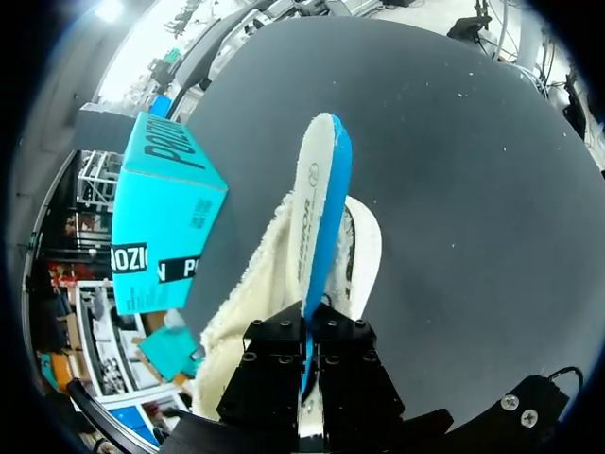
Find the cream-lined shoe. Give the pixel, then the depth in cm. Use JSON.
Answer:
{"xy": [249, 293], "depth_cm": 11.6}

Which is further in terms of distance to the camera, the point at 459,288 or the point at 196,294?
the point at 196,294

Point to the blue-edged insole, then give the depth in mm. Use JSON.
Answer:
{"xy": [319, 202], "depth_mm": 87}

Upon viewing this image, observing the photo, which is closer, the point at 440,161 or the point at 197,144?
the point at 440,161

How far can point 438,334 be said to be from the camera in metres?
0.119

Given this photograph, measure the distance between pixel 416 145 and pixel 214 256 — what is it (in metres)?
0.291

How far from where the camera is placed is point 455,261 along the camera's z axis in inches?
4.70

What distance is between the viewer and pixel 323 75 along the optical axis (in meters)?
0.193

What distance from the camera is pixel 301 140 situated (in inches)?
7.94

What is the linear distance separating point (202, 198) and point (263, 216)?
9.4 centimetres

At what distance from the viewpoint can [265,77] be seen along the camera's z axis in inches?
10.05

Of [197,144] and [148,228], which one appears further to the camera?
[197,144]

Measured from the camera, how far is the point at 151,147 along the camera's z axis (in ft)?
0.655

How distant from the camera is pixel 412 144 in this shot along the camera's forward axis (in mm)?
140

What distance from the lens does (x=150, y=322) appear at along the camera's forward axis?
1.389 meters

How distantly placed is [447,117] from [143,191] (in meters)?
0.319

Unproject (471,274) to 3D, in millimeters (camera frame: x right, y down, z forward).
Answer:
(122, 31, 111)

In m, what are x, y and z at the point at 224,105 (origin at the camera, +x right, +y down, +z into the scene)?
(-0.168, -0.254, 0.312)

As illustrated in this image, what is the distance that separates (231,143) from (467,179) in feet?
1.017
